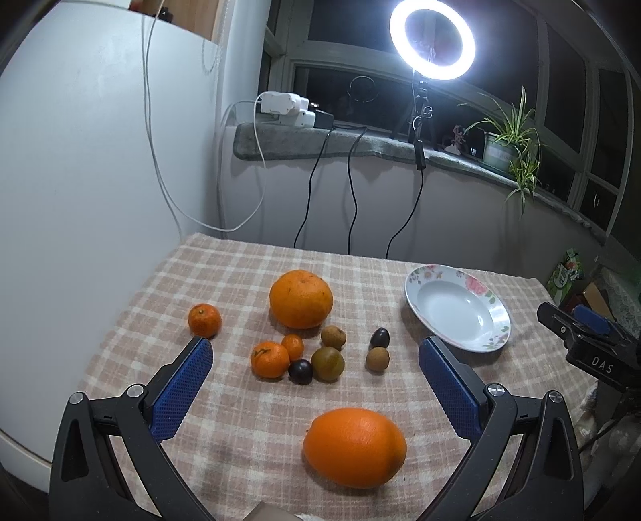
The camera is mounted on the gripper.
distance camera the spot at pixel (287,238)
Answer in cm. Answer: About 62.3 centimetres
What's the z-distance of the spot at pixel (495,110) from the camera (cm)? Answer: About 95.5 centimetres
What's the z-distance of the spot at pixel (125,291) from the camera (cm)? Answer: About 25.2 centimetres
